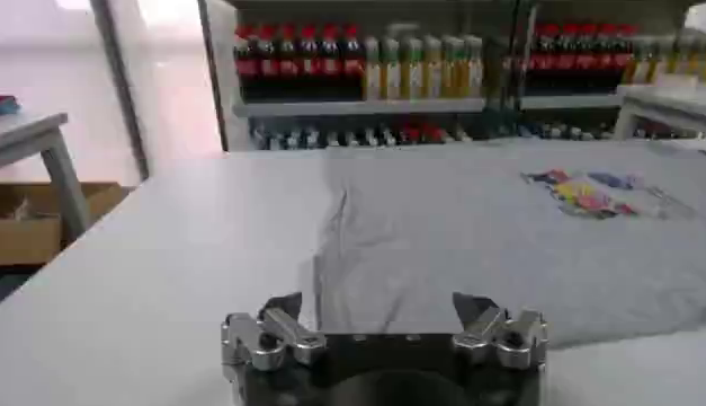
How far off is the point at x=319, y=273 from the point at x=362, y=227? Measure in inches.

~3.4 inches

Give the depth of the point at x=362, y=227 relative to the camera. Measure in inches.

~14.9 inches

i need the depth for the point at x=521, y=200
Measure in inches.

~17.0 inches

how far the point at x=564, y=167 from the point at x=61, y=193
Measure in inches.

~44.9 inches

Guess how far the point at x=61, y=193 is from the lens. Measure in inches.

~37.7 inches

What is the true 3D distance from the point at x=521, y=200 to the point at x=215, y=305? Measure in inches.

~13.6 inches

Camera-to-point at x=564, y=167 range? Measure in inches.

~20.7 inches

